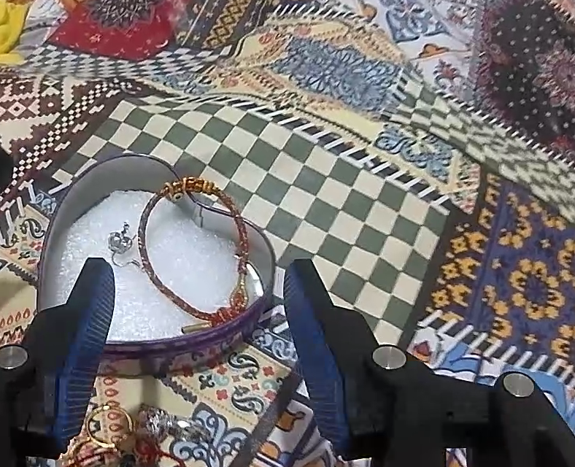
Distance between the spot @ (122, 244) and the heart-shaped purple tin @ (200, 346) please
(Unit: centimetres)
Around 5.8 centimetres, point to point.
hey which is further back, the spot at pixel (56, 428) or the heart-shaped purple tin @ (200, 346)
The heart-shaped purple tin @ (200, 346) is farther.
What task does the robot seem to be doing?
It seems to be sorting jewelry into or out of an open container.
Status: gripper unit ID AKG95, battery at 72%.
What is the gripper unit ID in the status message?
The gripper unit ID is AKG95.
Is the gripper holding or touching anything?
Nothing clearly held; its fingers are open
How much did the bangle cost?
I can't tell the bangle's price from the photo.
